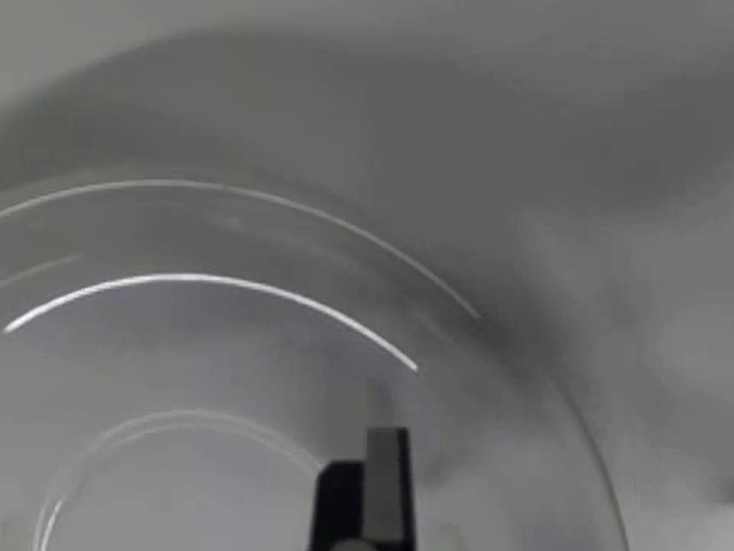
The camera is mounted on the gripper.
How far back from the lens is the spot at pixel (392, 452) (cm)?

15.0 cm

Work out how far the spot at pixel (153, 317) is from the camera's viewpoint. Measure in cm.

18.5 cm

Could you tell me how far apart the spot at pixel (392, 452) and the spot at pixel (490, 195) really are (cm)?

4.6 cm

